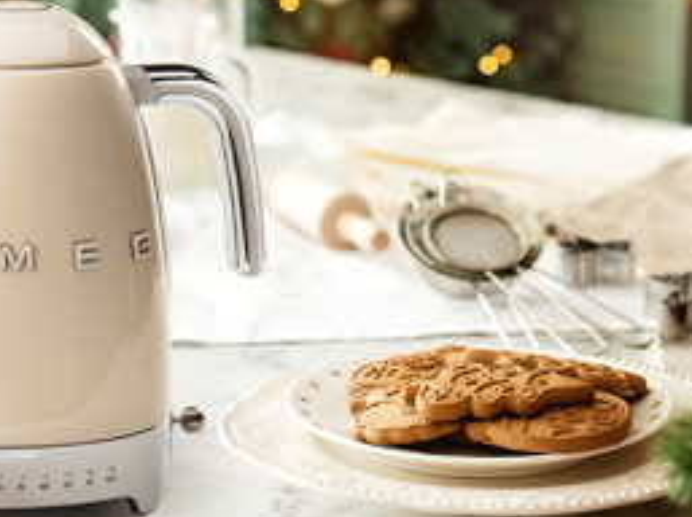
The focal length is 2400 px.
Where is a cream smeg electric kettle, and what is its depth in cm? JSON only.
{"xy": [28, 265], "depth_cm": 112.5}
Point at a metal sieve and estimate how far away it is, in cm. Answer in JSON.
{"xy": [494, 259], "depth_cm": 151.7}
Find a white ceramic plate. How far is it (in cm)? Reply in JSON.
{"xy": [445, 494], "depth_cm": 112.9}
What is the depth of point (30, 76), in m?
1.135
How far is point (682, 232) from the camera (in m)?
1.631
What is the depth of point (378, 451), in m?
1.147
